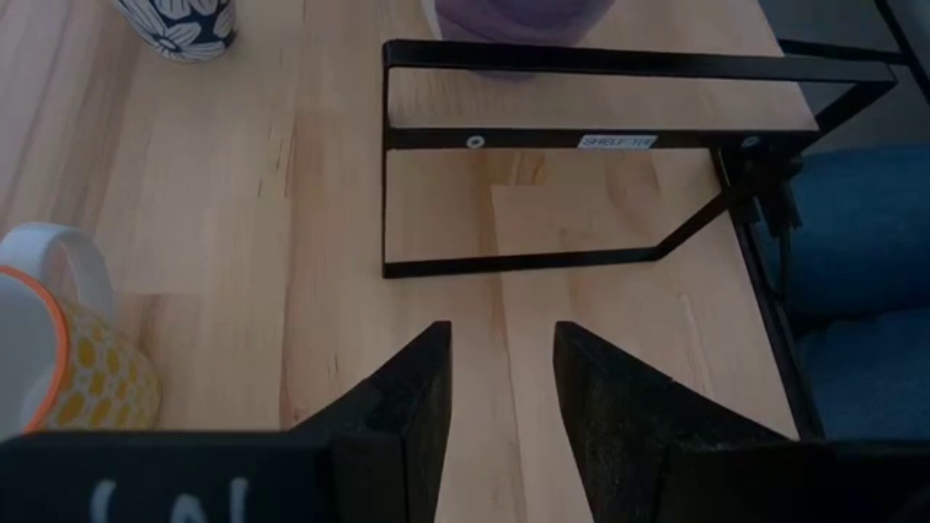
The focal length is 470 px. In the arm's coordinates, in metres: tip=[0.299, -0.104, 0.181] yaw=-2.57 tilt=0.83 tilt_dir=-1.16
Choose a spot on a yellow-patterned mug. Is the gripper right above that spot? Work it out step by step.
Yellow-patterned mug: pixel (79, 379)
Going straight down, the gripper lands at: (431, 442)
Offset right in the picture ≈ -0.140 m
Offset up in the picture ≈ 0.007 m
Picture right, in the arm's axes = (cos(yaw), sin(yaw)) = (cos(-2.57), sin(-2.57)) = (-0.841, -0.541)
Picture up, in the arm's axes = (-sin(yaw), cos(yaw)) = (0.541, -0.841)
Move = offset right × picture right + offset up × picture up = -0.140 × (-0.841, -0.541) + 0.007 × (0.541, -0.841) = (0.122, 0.070) m
New position = tip + move = (0.299, -0.104) + (0.122, 0.070) = (0.421, -0.034) m
Distance to move = √(0.122² + 0.070²) = 0.141 m
Lined up (within 0.02 m)? 0.141 ≥ 0.02, so no
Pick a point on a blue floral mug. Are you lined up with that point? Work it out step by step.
Blue floral mug: pixel (185, 28)
Going straight down, the gripper lands at: (431, 442)
Offset right in the picture ≈ -0.180 m
Offset up in the picture ≈ 0.249 m
Picture right, in the arm's axes = (cos(yaw), sin(yaw)) = (cos(-2.57), sin(-2.57)) = (-0.841, -0.541)
Picture up, in the arm's axes = (-sin(yaw), cos(yaw)) = (0.541, -0.841)
Move = offset right × picture right + offset up × picture up = -0.180 × (-0.841, -0.541) + 0.249 × (0.541, -0.841) = (0.286, -0.112) m
New position = tip + move = (0.299, -0.104) + (0.286, -0.112) = (0.585, -0.216) m
Distance to move = √(0.286² + (-0.112)²) = 0.307 m
Lined up (within 0.02 m)? 0.307 ≥ 0.02, so no
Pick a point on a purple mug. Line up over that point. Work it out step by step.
Purple mug: pixel (541, 22)
Going straight down, the gripper lands at: (431, 442)
Offset right in the picture ≈ 0.014 m
Offset up in the picture ≈ 0.112 m
Picture right, in the arm's axes = (cos(yaw), sin(yaw)) = (cos(-2.57), sin(-2.57)) = (-0.841, -0.541)
Picture up, in the arm's axes = (-sin(yaw), cos(yaw)) = (0.541, -0.841)
Move = offset right × picture right + offset up × picture up = 0.014 × (-0.841, -0.541) + 0.112 × (0.541, -0.841) = (0.049, -0.102) m
New position = tip + move = (0.299, -0.104) + (0.049, -0.102) = (0.348, -0.206) m
Distance to move = √(0.049² + (-0.102)²) = 0.113 m
Already lined up (within 0.02 m)? 0.113 ≥ 0.02, so no
